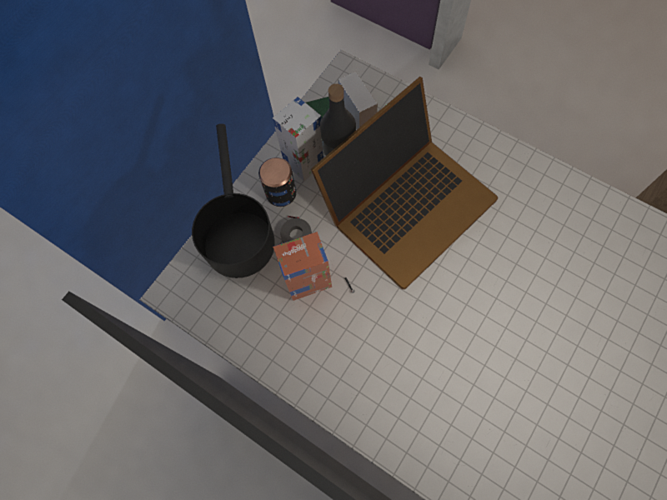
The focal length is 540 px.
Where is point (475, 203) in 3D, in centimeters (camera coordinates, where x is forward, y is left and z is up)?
(125.3, -33.0, 10.7)

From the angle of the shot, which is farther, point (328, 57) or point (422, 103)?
point (328, 57)

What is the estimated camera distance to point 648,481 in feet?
3.423

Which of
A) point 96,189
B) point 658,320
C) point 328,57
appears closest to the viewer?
point 658,320

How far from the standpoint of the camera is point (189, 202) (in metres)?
1.854

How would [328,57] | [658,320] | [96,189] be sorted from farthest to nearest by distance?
[328,57] > [96,189] > [658,320]

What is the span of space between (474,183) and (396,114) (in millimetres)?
261

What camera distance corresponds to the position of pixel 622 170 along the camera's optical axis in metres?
2.332

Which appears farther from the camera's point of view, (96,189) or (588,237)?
(96,189)

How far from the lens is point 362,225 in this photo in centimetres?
124.4

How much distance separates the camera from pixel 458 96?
8.207ft

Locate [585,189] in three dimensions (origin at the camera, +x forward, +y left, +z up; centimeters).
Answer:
(126.8, -59.2, 14.2)

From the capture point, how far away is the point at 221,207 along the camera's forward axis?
1.233 metres

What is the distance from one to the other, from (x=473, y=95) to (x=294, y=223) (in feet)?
5.238

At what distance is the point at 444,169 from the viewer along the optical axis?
1.287m

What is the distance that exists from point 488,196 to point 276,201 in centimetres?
49.5

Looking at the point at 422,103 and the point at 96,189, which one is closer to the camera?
the point at 422,103

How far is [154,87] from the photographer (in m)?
1.397

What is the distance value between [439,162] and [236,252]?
1.730ft

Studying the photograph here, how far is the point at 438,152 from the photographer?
1.305 metres

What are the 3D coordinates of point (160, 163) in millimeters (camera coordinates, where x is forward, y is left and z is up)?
(1593, 511, 255)

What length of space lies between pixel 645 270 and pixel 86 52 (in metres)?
1.306

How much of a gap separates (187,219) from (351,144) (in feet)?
3.154
